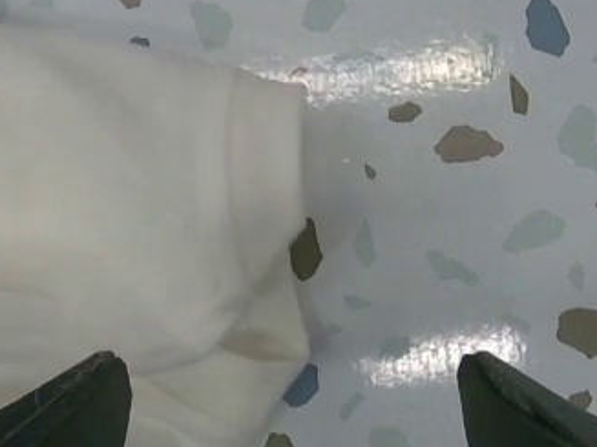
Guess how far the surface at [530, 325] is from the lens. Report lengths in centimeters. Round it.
23 centimeters.

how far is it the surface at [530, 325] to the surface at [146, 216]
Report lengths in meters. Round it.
0.13 meters.

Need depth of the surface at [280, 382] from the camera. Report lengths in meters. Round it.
0.23 meters.

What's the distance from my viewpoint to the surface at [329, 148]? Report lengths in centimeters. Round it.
23 centimeters.

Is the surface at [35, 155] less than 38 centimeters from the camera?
Yes.

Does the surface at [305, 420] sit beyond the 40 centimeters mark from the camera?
No.

